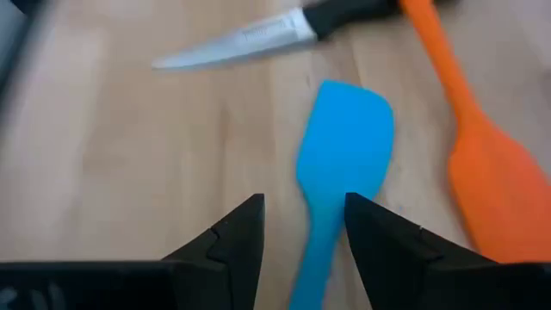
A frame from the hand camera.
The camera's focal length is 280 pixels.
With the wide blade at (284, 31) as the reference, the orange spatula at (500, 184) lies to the right in the picture.
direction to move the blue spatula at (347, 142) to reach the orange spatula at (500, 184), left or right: right
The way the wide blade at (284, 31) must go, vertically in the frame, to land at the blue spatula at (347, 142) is down.
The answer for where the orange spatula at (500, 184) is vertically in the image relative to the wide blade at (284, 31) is down.
